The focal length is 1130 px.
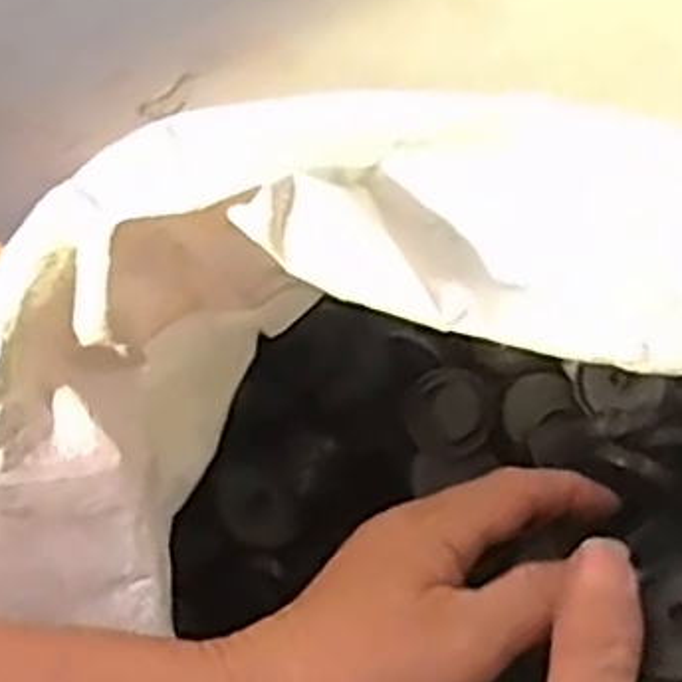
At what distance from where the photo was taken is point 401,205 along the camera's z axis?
12.60 inches

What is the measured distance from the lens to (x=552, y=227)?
318 mm

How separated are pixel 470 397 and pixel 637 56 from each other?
91.0 centimetres

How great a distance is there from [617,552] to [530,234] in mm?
89

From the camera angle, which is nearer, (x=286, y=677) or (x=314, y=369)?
(x=286, y=677)

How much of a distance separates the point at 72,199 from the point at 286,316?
0.449ft

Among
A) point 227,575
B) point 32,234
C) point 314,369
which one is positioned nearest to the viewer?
point 32,234

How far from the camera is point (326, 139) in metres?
0.303

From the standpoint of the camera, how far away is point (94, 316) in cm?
31.7

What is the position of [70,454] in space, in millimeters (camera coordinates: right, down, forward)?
(-81, 34, 342)

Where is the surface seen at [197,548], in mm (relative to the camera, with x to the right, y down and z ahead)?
(-51, 72, 405)

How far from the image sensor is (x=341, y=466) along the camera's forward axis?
17.29 inches

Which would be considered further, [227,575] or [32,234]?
[227,575]

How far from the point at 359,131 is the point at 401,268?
3.9 centimetres

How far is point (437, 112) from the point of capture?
0.985 feet

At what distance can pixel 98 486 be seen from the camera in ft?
1.122

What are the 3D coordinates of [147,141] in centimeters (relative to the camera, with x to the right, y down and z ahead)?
(-5.1, -5.3, 29.4)

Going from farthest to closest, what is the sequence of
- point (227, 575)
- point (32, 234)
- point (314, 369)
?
point (314, 369), point (227, 575), point (32, 234)

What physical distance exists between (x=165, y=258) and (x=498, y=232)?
117mm

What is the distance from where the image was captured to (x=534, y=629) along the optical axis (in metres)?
0.317

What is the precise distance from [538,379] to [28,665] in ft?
0.713

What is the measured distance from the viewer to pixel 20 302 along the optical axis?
0.305 metres
